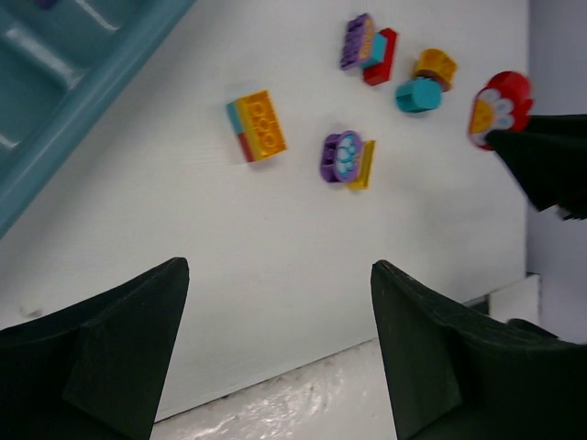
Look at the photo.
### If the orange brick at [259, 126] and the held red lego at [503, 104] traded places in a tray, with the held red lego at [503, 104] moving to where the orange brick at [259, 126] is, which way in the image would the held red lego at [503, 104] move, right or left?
Left

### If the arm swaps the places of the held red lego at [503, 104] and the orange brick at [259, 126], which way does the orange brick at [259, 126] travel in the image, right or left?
Right

